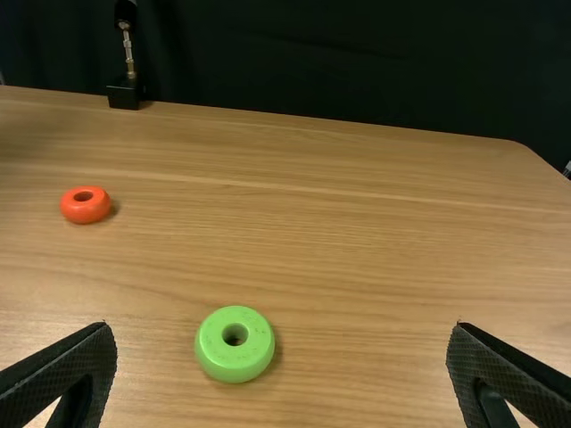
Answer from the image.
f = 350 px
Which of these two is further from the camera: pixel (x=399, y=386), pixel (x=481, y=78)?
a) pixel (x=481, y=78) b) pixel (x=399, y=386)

a) pixel (x=481, y=78)

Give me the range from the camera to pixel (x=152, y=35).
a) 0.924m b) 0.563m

b) 0.563m

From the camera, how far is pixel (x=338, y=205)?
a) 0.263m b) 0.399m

b) 0.399m

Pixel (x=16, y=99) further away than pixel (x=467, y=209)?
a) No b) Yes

b) Yes

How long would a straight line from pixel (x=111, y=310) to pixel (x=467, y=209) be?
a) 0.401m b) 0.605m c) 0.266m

a) 0.401m

